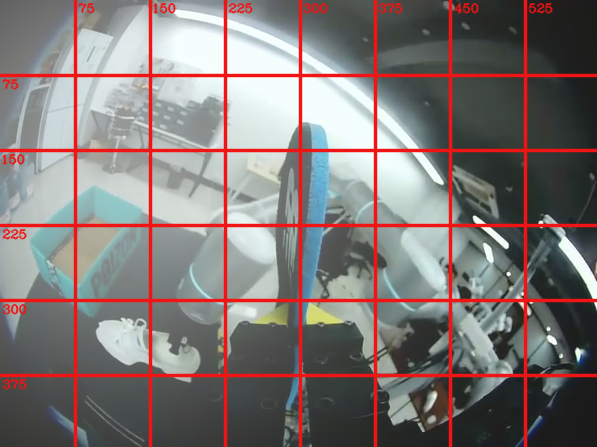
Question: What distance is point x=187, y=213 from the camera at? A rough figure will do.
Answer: 7 ft.

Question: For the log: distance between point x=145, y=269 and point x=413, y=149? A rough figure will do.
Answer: 13 ft.

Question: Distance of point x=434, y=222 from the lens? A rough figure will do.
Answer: 14 ft.

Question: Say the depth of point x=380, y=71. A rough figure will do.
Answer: 7 ft.

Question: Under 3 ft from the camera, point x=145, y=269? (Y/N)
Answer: Y.

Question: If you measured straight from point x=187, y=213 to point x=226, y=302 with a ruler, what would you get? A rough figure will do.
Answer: 8 ft.

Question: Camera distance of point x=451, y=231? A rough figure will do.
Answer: 15 ft.

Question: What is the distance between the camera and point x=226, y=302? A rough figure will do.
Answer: 1 ft.

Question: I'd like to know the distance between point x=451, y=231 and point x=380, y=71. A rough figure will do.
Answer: 16 ft.

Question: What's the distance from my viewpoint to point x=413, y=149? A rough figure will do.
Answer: 10 ft.

